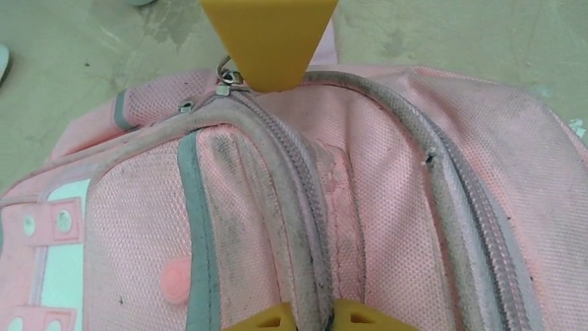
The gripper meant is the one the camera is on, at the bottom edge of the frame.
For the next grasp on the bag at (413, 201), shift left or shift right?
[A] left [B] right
[B] right
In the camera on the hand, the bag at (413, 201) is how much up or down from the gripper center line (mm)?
Up: 19 mm.
